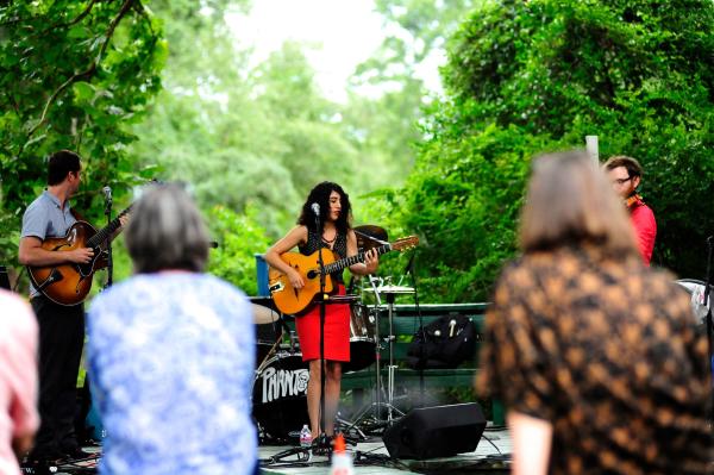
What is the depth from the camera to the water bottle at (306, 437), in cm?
912.5
